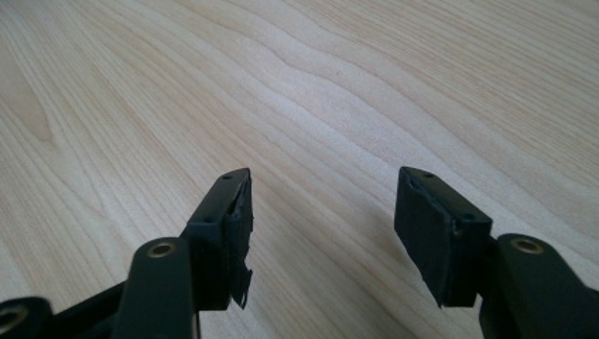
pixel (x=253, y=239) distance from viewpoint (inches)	4.7
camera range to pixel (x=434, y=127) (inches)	5.1
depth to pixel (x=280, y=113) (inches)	5.5
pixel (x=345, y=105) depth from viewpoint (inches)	5.4
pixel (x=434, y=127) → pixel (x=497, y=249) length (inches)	2.9
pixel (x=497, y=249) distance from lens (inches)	2.6
